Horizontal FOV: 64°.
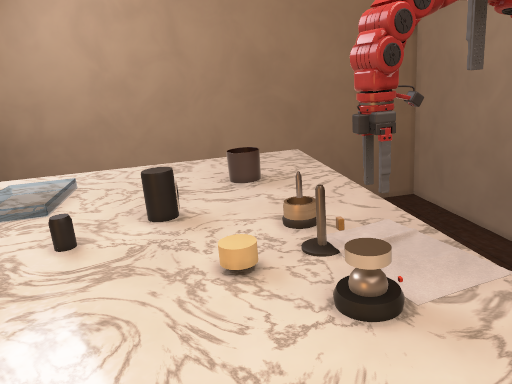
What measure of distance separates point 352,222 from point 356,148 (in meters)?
2.612

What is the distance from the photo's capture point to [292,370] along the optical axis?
26.65 inches

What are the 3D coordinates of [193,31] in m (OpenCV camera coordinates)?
(-0.508, -1.304, 3.307)

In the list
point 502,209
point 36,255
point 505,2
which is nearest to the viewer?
point 505,2

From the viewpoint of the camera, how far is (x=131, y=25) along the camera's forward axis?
10.565 ft

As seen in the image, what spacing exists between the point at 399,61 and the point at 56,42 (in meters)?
3.187

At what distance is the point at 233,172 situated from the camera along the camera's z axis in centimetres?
191.4

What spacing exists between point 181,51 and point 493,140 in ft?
8.060

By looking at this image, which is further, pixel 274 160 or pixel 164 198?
pixel 274 160

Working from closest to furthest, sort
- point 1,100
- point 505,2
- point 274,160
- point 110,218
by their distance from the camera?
point 505,2 → point 110,218 → point 274,160 → point 1,100

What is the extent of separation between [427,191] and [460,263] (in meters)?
2.991

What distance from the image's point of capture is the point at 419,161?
3.837 meters

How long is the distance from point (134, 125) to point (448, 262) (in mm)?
2935

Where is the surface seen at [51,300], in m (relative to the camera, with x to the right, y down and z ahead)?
(-0.489, 0.260, 0.974)

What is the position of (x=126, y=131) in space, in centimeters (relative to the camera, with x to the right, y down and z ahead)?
(-108.8, -50.8, 341.8)

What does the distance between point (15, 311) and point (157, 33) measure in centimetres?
280.6

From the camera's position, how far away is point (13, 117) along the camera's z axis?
3.248m

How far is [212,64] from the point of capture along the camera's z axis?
3396mm

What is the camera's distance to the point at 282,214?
1.442m

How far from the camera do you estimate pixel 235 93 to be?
137.27 inches

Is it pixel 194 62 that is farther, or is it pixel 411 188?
pixel 411 188

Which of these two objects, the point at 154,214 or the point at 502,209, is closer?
the point at 154,214

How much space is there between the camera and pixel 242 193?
174.8 cm
